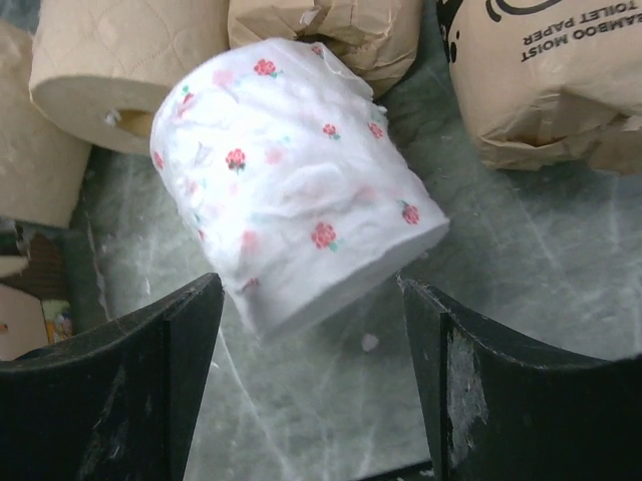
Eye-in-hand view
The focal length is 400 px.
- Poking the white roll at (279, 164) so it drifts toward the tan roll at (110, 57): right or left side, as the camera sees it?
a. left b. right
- b
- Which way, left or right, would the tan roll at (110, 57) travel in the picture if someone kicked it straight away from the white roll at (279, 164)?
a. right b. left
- b
